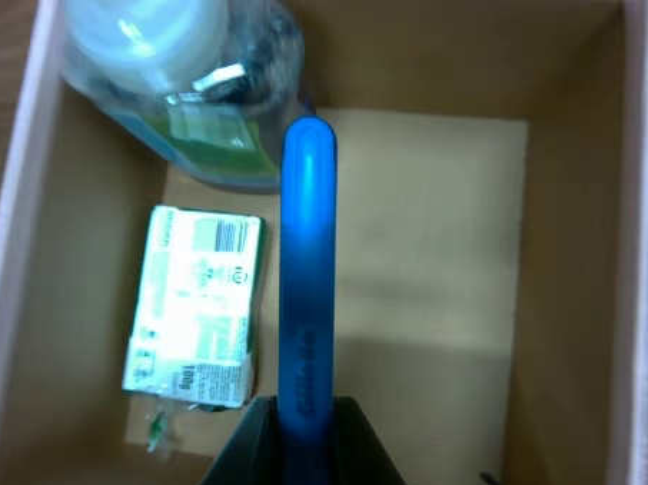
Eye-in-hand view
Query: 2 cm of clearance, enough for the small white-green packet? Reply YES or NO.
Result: NO.
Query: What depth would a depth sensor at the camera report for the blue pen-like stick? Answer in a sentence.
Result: The range from the camera to the blue pen-like stick is 8.4 cm.
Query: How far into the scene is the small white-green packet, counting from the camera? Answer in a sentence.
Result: As far as I can tell, the small white-green packet is 20.6 cm from the camera.
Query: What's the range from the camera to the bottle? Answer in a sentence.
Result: The camera sees the bottle at a depth of 13.1 cm.
